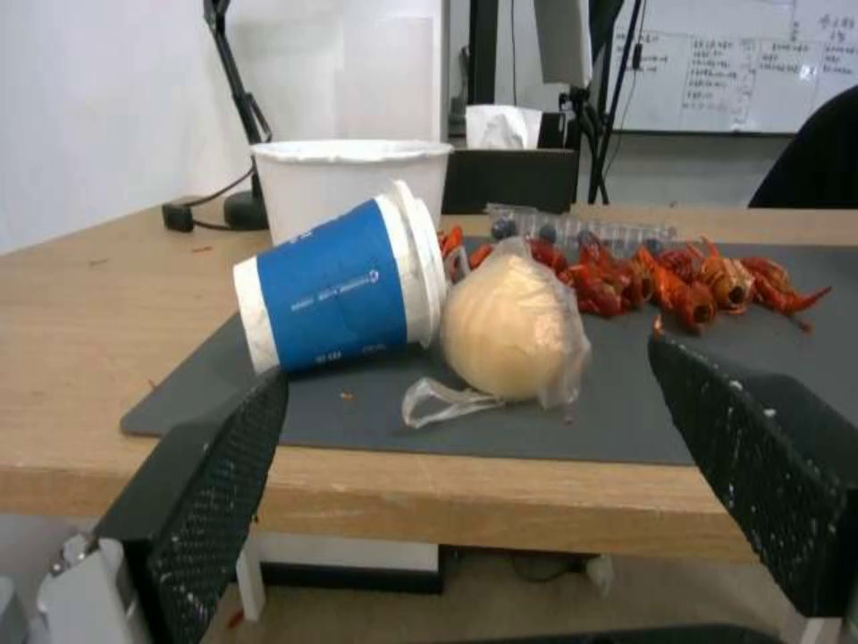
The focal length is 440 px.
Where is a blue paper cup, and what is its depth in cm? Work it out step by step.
Position in the image: (356, 287)
Opposite edges: (237, 297), (440, 257)
Span in the image = √((440 − 237)² + (297 − 257)²) = 207 px
Physical span ≈ 12.5 cm
Depth = focal length × physical span / span in the image = 440 × 12.5 / 207 = 26.6 cm
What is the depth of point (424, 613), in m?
1.056
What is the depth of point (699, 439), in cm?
9.9
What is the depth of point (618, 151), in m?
2.595
